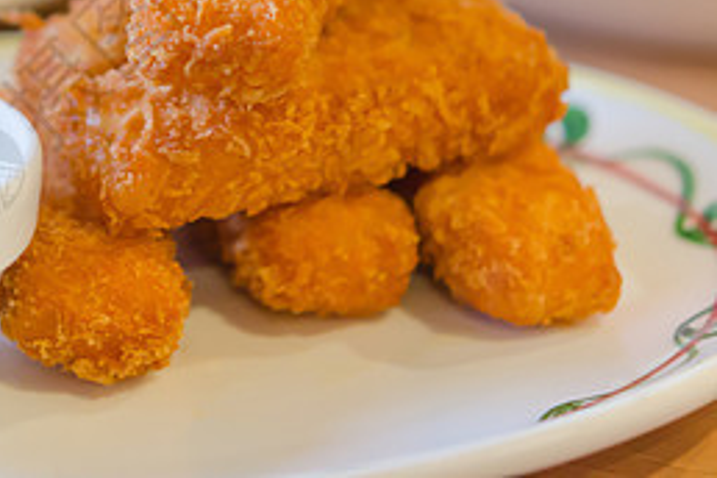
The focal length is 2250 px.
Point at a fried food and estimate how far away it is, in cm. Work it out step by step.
Position in the image: (329, 115)
Edge pixels: (79, 176), (546, 43)
Size in pixels = sqrt((546 - 79)**2 + (176 - 43)**2) = 486 px
Real size ~ 7.9 cm
Depth = focal length * real size / size in pixels = 2250 * 7.9 / 486 = 36.6 cm
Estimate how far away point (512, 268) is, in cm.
36.3
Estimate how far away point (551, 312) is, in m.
0.363
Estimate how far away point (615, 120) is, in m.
0.421
